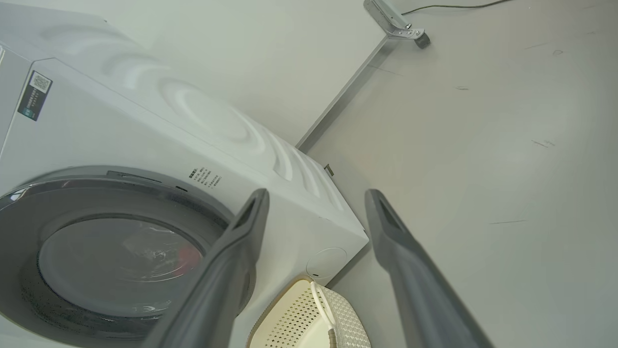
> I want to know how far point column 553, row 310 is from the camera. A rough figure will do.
Estimated at 31 centimetres.
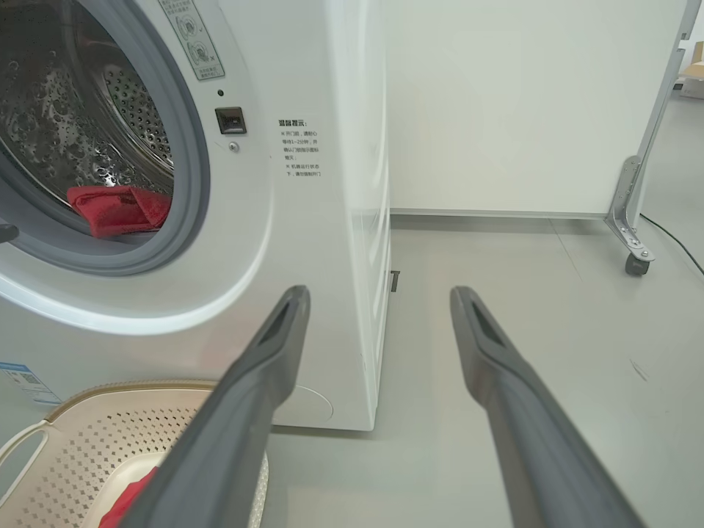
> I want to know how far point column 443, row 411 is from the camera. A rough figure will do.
Estimated at 55 centimetres.
